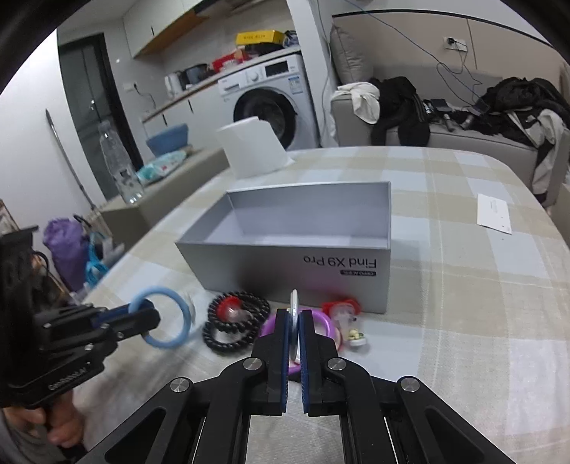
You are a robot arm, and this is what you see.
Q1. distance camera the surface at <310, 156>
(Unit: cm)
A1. Approximately 52.8 cm.

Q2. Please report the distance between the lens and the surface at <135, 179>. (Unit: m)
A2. Approximately 0.492 m.

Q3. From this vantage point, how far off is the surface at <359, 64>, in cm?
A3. Approximately 110.3 cm.

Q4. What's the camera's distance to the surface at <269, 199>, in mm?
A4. Approximately 264 mm.

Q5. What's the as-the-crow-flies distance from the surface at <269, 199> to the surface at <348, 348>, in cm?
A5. Approximately 17.7 cm.

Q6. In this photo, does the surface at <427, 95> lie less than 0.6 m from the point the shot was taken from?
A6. Nope.

